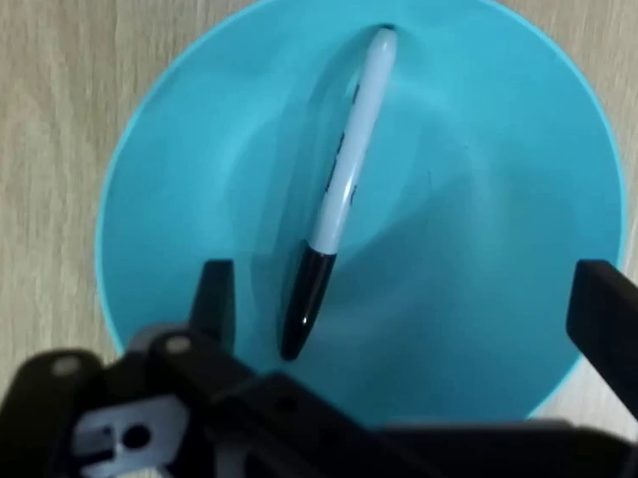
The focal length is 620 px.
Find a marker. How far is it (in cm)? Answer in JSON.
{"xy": [321, 249], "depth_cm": 21.9}
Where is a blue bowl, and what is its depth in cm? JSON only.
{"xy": [492, 196], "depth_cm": 25.4}
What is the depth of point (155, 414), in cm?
11.4
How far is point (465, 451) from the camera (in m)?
0.09
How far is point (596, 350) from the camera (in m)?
0.14
